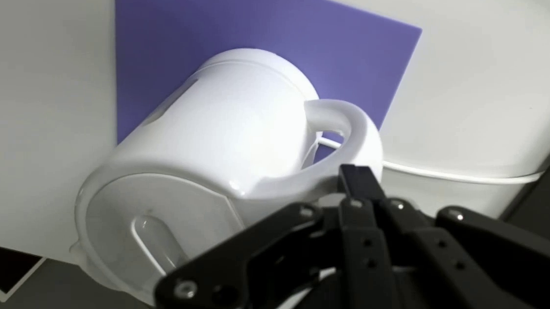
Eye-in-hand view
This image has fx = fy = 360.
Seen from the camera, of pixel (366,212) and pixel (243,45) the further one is pixel (243,45).
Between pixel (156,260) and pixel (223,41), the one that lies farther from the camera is pixel (223,41).
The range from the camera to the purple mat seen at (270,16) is 30.0 centimetres.
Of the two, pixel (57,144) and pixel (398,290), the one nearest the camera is pixel (398,290).
